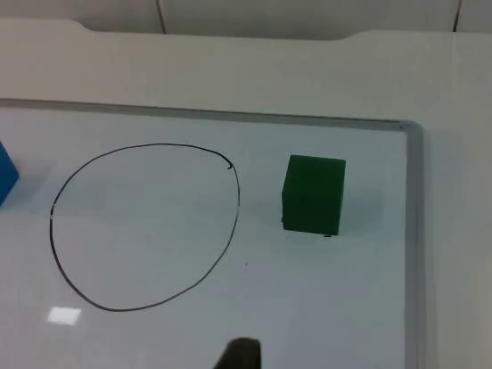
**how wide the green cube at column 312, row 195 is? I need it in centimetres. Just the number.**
4.9

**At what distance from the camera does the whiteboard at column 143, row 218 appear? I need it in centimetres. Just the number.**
50.5

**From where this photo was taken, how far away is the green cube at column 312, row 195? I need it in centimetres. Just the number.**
44.6

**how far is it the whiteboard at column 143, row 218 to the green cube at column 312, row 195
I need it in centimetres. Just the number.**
16.6

